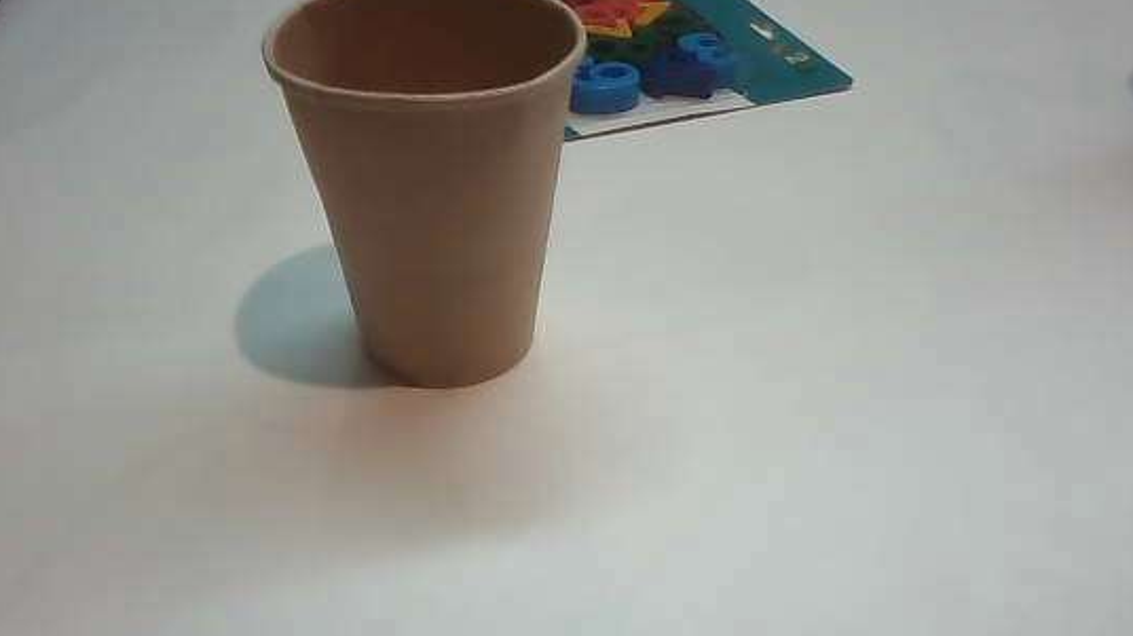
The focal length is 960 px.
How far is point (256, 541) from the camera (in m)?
0.235
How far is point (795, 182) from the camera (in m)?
0.360
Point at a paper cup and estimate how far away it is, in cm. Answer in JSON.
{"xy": [430, 235], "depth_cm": 23.4}
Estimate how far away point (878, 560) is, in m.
0.233
